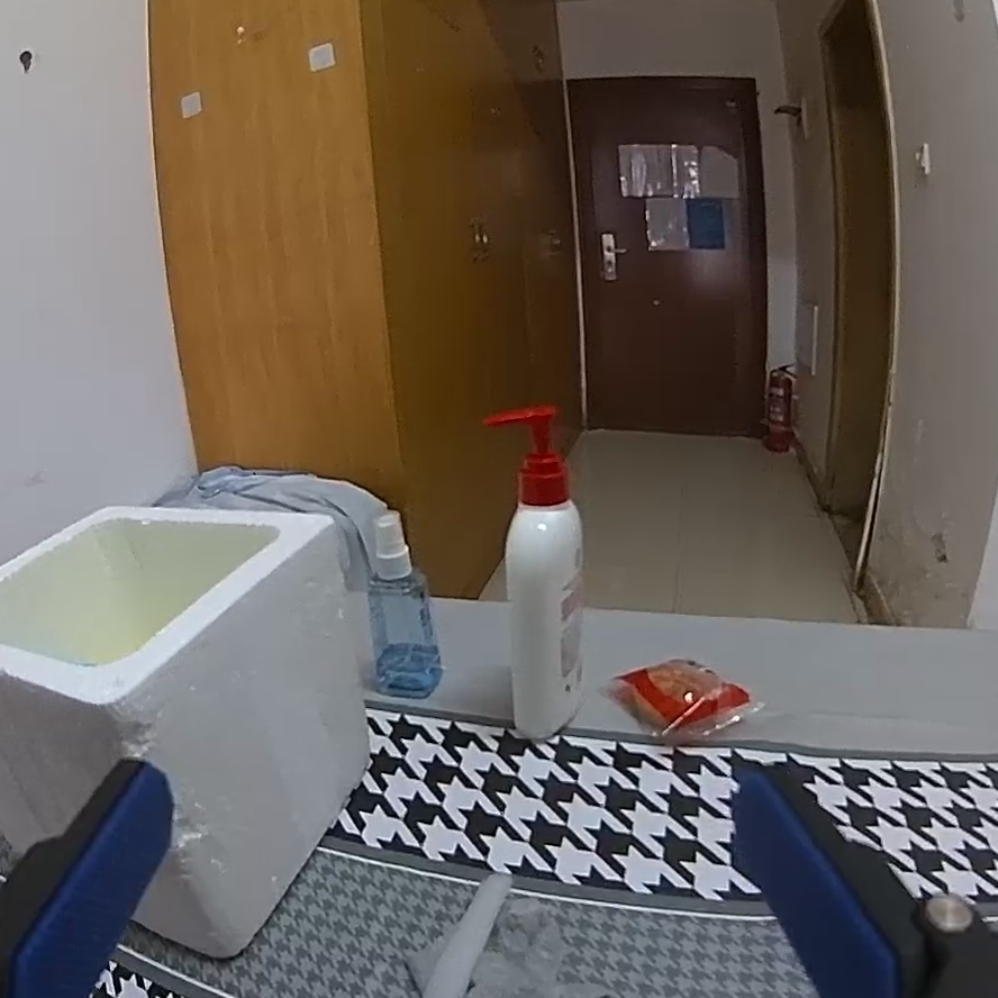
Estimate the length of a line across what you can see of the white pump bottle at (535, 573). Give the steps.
True size ≈ 4.6 cm
Edges: (504, 576), (582, 569)
Apparent size = √((582 − 504)² + (576 − 569)²) = 78 px
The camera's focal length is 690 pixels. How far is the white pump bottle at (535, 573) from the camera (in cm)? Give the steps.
Depth = focal length × true size ÷ apparent size = 690 × 4.6 ÷ 78 = 40.7 cm
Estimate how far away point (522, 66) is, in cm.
226.5
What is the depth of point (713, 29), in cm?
264.2
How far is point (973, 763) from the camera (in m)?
0.33
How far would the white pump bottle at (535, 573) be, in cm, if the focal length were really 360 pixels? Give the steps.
Depth = focal length × true size ÷ apparent size = 360 × 4.6 ÷ 78 = 21.2 cm
